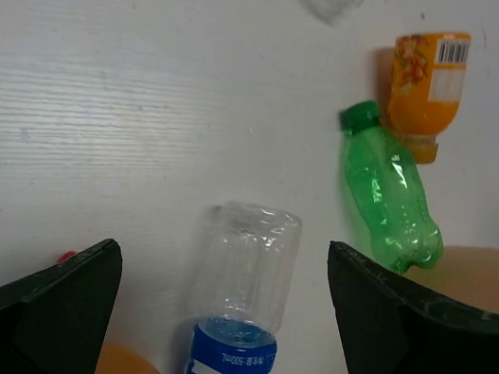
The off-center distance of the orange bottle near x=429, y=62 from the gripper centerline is 0.174 m to the right.
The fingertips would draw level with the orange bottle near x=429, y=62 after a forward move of 0.224 m.
